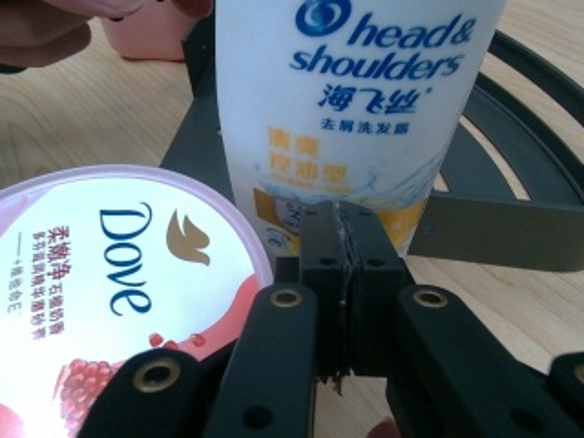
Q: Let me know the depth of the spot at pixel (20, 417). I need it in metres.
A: ~0.073 m.
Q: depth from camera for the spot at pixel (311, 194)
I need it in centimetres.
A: ~9.1 cm.
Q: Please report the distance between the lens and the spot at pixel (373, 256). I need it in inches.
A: ~3.0 in.
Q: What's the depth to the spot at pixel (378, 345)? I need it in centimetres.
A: ~7.8 cm.
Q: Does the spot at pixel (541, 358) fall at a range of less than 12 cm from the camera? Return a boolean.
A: False
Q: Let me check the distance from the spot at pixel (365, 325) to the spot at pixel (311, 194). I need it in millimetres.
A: ~32 mm.
